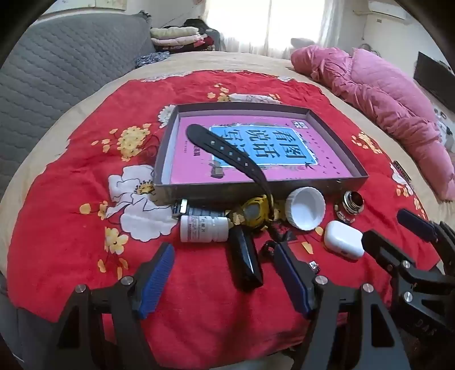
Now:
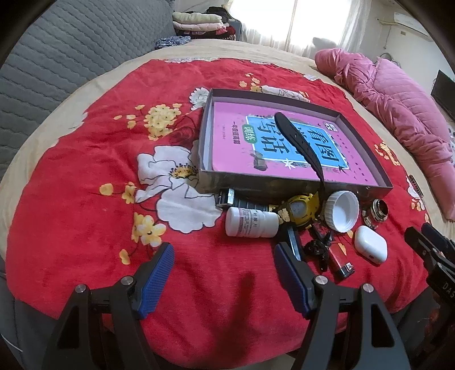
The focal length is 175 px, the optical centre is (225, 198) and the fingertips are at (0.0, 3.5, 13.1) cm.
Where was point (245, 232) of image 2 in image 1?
[195, 237]
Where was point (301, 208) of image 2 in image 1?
[255, 210]
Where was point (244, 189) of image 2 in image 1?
[199, 198]
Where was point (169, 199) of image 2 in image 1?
[130, 213]
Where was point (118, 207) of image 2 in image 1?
[95, 223]
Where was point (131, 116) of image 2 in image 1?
[106, 141]
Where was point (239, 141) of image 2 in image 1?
[199, 153]
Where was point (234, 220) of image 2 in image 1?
[183, 227]
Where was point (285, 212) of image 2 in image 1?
[236, 215]
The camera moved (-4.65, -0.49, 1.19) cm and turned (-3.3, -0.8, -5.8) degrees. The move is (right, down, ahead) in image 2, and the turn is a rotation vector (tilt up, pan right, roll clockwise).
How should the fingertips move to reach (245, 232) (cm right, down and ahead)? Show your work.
Match in image 1: (195, 237)
Lens distortion: small
With the camera's turn undone = (195, 237) rotated by (3.3, 0.8, 5.8) degrees = (195, 223)
Shift in x = 195 − 245 = -50 px
Pixels from centre = 195 − 225 = -30 px
Depth = (focal length × move right − pixels from centre × move ahead) ÷ shift = (175 × (-4.65) − (-30) × 1.19) ÷ (-50) = (-813.75 − (-35.7)) ÷ (-50) = -778.05 ÷ (-50) = 15.6 cm
Right of the camera = (x − centre x) × depth ÷ focal length = (245 − 225) × 15.6 ÷ 175 = 1.8 cm
Down from the camera = (y − centre y) × depth ÷ focal length = (232 − 198) × 15.6 ÷ 175 = 3.0 cm
From the fingertips = (right, down, depth) − fingertips = (1.8, 3.0, 15.6) − (0.0, 3.5, 13.1) = (1.8, -0.5, 2.5) cm
Between the fingers? no
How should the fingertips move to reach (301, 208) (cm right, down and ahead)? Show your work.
Match in image 1: (255, 210)
Lens distortion: too large to triangulate
Depth ≈ 17.0 cm
Right of the camera ≈ 8.0 cm
Down from the camera ≈ 1.0 cm
From the fingertips = (right, down, depth) − fingertips = (8.0, 1.0, 17.0) − (0.0, 3.5, 13.1) = (8.0, -2.5, 3.9) cm
Between the fingers? no
